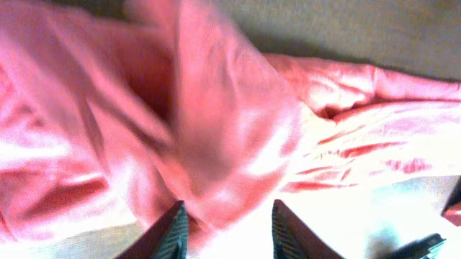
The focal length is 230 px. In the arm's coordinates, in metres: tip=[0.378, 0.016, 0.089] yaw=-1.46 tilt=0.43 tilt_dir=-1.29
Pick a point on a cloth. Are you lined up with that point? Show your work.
Cloth: at (157, 116)
Going straight down, the gripper lands at: (188, 147)
Gap right in the picture ≈ -0.015 m
Gap up in the picture ≈ 0.018 m
Picture right, in the arm's axes = (cos(yaw), sin(yaw)) = (cos(-1.46), sin(-1.46)) = (0.111, -0.994)
Picture up, in the arm's axes = (-sin(yaw), cos(yaw)) = (0.994, 0.111)
Move = gap right × picture right + gap up × picture up = -0.015 × (0.111, -0.994) + 0.018 × (0.994, 0.111) = (0.016, 0.017) m
Goal = tip + move = (0.378, 0.016) + (0.016, 0.017) = (0.394, 0.033) m
Length of the move = √(0.016² + 0.017²) = 0.023 m
Lined up (within 0.02 m)? 0.023 ≥ 0.02, so no
